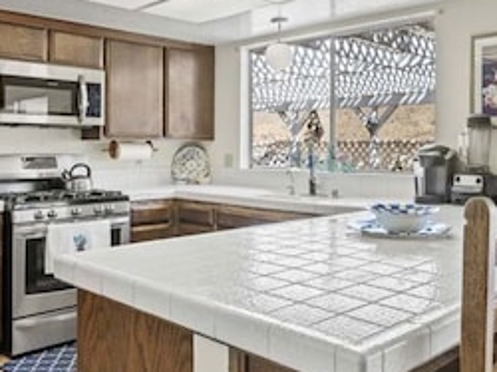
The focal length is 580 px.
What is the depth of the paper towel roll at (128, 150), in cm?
459.0
